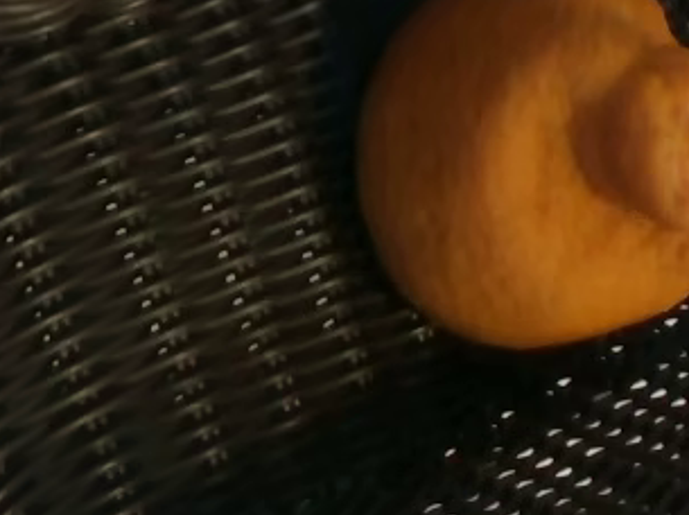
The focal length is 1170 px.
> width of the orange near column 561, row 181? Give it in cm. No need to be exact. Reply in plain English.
Somewhere near 6 cm.
